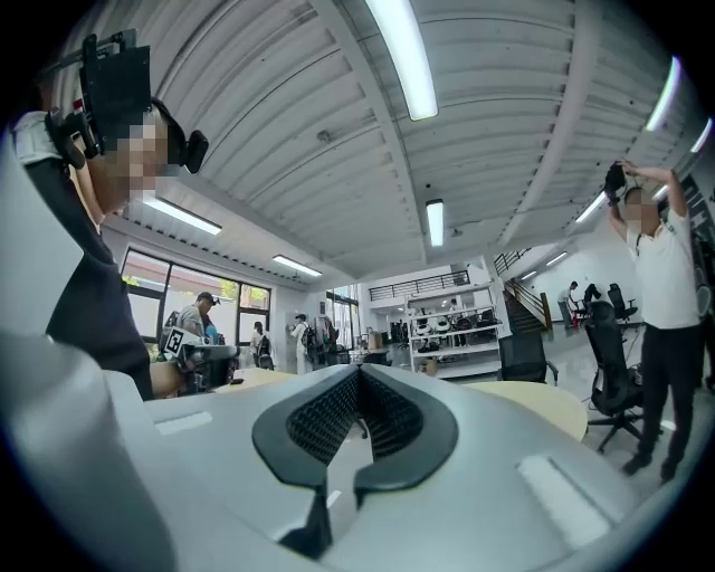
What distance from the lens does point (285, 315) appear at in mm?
4022

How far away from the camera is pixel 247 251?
304.7 centimetres

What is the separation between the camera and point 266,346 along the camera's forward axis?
3267 millimetres

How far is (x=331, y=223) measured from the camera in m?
2.536

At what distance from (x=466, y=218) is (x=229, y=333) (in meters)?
5.508

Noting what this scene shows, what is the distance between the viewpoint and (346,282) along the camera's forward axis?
4.886m

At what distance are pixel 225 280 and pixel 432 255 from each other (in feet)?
16.983

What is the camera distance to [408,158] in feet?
4.908

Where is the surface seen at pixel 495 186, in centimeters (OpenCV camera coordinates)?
(192.1, -135.8, 177.2)

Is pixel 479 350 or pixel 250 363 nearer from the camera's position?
pixel 479 350

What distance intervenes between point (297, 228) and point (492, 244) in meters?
4.328

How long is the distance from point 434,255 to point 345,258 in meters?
2.228

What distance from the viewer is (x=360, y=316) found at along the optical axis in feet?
22.616

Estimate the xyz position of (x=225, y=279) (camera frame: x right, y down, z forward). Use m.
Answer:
(-3.218, -0.061, 3.408)

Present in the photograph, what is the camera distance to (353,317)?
6.835 metres

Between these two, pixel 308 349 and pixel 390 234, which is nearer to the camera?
pixel 390 234

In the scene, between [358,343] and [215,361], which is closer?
[215,361]
